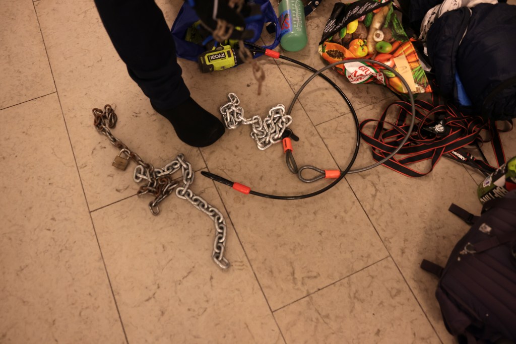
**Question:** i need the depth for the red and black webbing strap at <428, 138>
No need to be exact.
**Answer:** approximately 1.33 m

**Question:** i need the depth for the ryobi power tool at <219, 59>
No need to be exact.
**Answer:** approximately 1.36 m

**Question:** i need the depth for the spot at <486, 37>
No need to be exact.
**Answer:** approximately 1.24 m

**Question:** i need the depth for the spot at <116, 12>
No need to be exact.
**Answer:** approximately 0.84 m

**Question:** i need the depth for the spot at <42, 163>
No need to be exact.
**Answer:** approximately 1.30 m

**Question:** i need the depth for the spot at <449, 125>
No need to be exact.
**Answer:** approximately 1.32 m

